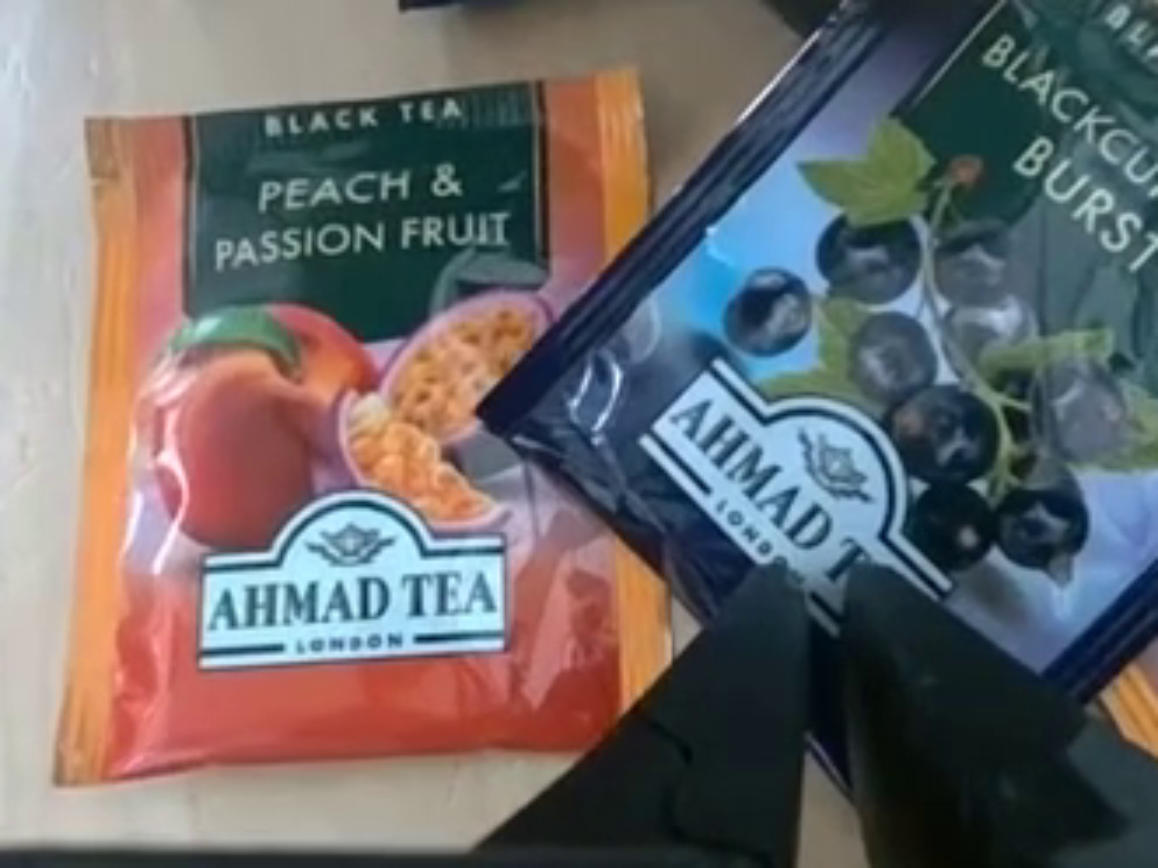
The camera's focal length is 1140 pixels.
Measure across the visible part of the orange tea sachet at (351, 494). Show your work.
True size ≈ 7.7 cm
Endpoints: (334, 105), (364, 755)
Size in pixels = √((364 - 334)² + (755 - 105)²) = 651 px
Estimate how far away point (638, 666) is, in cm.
11.4
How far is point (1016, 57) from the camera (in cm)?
11.2
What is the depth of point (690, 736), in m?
0.071
